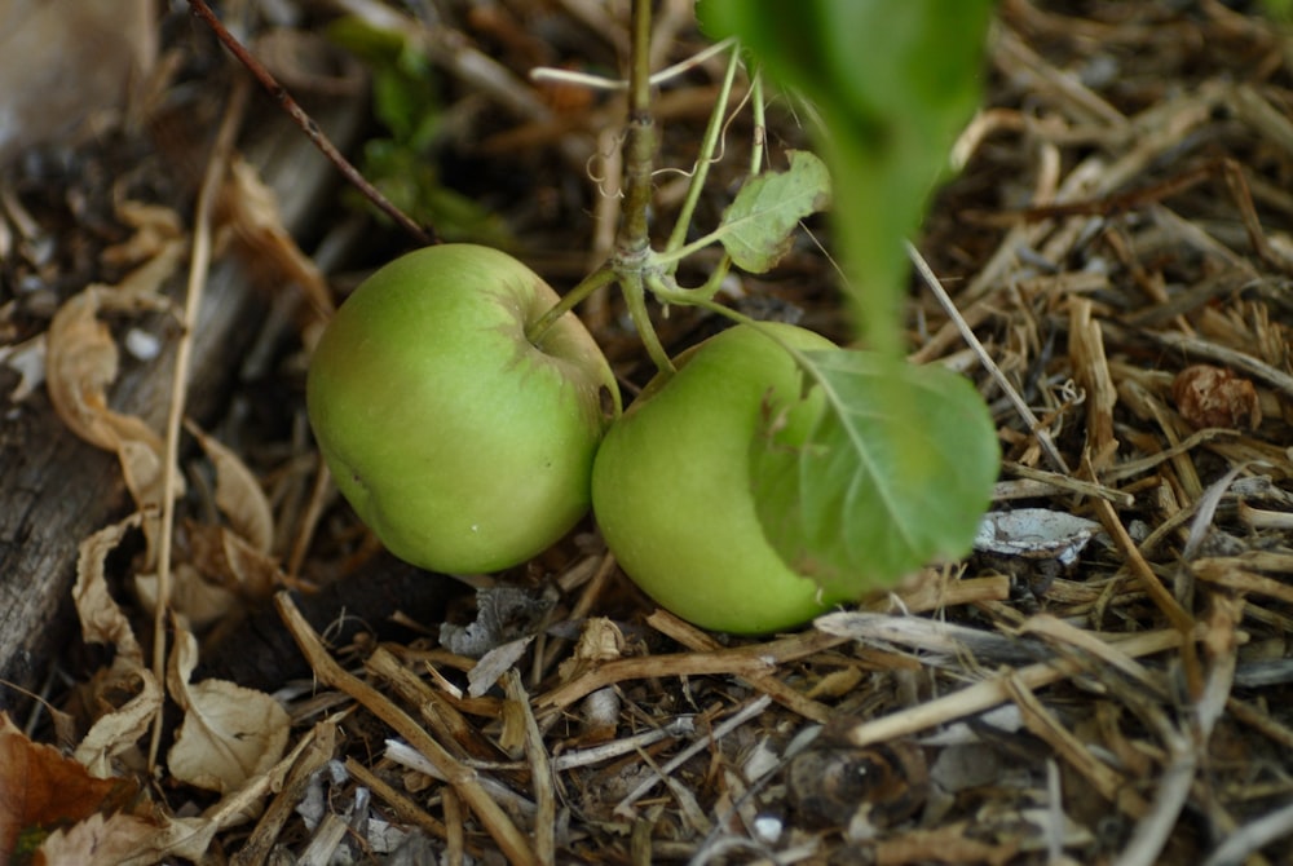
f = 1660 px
1. Depth check: is the green leaf at (x=876, y=471) in front of the curled dry leaf at (x=124, y=661) from the camera's point of view? Answer yes or no.
Yes.
2. Find the real distance, not the image one, between the green leaf at (x=876, y=471) and the curled dry leaf at (x=124, y=661).
7.1 inches.
3. Distance of the green apple at (x=459, y=410) relative to the thin branch at (x=987, y=361)?
4.5 inches.
4. How far is the green apple at (x=459, y=410) from me, looking through this camera?
13.2 inches.
5. How far is it from the point at (x=1077, y=724) over to the point at (x=226, y=685)?
7.2 inches.
6. Of the point at (x=1077, y=724) and the point at (x=371, y=65), which sits deeper in the scene?
The point at (x=371, y=65).
7. Camera distance of the thin branch at (x=987, y=361)?
14.2 inches.
